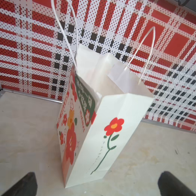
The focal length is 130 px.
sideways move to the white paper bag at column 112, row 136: 0.030 meters to the right
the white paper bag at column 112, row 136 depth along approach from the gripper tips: 0.133 meters
